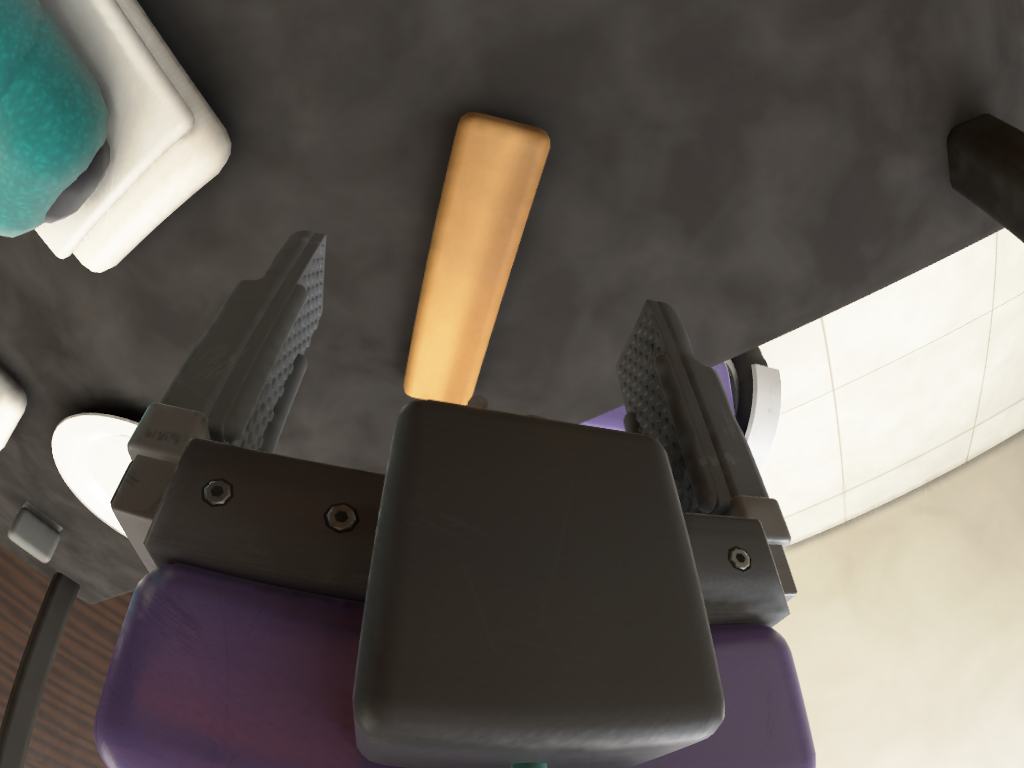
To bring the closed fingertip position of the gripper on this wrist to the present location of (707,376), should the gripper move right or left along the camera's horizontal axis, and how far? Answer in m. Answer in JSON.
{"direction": "right", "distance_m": 0.059}

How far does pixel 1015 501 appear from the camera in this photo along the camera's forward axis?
53.80 inches

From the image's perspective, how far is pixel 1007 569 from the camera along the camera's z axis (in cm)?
125.3

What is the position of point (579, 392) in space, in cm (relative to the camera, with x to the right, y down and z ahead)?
(3.3, 0.4, 25.7)

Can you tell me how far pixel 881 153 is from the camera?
6.66 inches

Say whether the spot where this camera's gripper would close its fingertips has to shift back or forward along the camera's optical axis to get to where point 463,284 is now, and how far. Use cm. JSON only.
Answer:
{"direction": "forward", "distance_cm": 4.3}

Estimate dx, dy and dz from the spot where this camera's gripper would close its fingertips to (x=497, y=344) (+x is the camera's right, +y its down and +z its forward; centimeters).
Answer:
(0.3, 0.6, 8.0)

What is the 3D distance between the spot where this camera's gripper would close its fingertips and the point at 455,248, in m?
0.04

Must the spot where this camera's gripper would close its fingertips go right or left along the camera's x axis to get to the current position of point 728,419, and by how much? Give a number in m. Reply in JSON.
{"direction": "right", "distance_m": 0.061}

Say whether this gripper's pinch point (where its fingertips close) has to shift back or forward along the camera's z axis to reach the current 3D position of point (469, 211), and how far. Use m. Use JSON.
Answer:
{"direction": "forward", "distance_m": 0.023}

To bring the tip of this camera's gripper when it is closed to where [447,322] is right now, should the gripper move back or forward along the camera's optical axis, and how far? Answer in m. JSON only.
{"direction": "forward", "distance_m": 0.054}

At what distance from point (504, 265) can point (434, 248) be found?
2.7 cm

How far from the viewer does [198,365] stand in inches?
3.57

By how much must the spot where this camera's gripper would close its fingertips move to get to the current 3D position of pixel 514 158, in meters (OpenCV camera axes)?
(0.010, -0.051, 0.010)

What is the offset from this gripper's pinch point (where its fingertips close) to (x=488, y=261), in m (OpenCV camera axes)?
(0.000, -0.021, 0.036)

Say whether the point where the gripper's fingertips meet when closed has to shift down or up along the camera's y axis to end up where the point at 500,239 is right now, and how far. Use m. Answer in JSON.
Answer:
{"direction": "up", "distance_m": 0.028}

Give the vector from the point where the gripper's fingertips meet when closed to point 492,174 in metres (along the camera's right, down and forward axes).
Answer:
(0.002, -0.046, 0.013)

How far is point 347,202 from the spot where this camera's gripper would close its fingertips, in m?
0.08

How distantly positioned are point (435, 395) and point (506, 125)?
12.3cm
